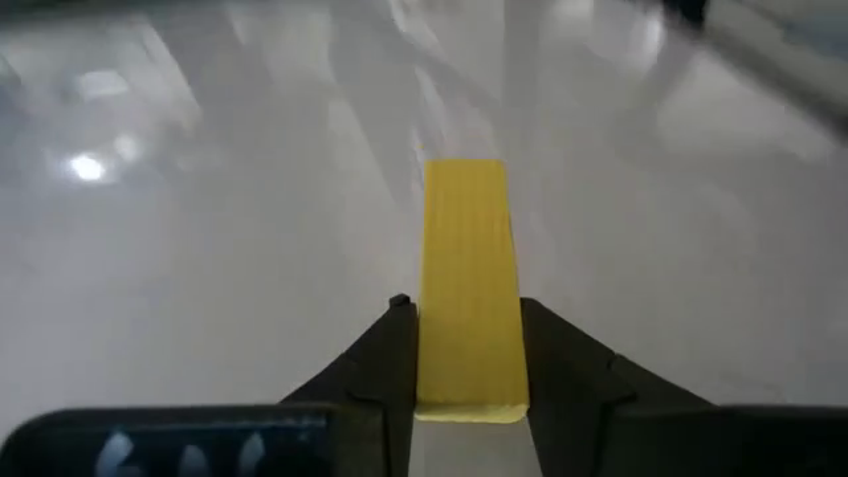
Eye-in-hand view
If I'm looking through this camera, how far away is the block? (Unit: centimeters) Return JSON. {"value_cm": 10.6}
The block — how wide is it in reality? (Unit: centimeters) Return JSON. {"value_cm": 2.3}
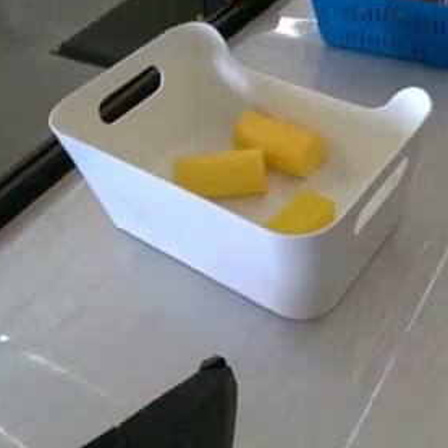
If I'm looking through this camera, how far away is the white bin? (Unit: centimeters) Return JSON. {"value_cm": 30.0}
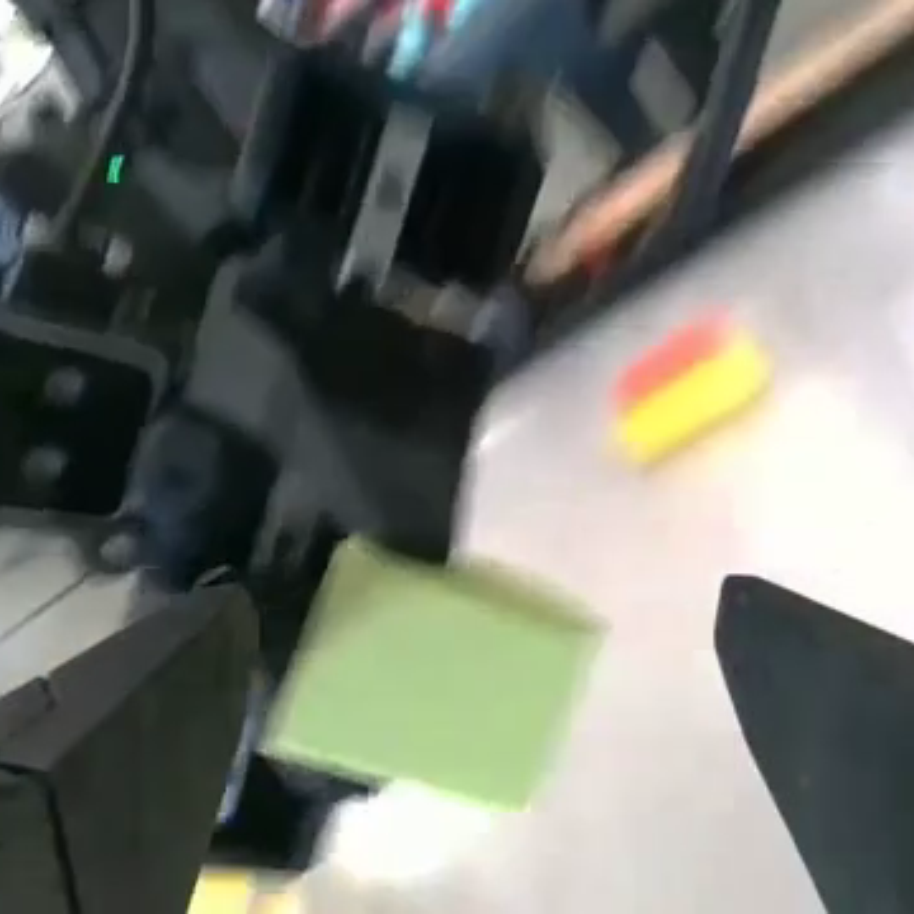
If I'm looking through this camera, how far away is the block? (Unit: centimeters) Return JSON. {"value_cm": 11.0}
